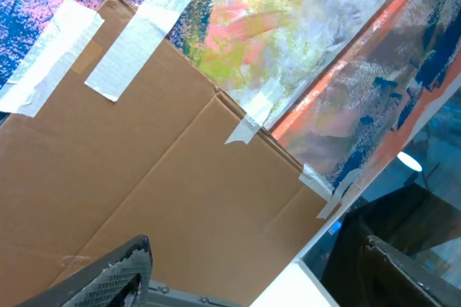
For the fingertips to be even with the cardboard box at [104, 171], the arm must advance 33 cm.
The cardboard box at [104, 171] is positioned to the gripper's left.
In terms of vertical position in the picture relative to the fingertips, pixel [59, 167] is further up.
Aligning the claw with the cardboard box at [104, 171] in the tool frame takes 25 cm to the left and 16 cm down.
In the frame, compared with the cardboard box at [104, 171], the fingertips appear lower.
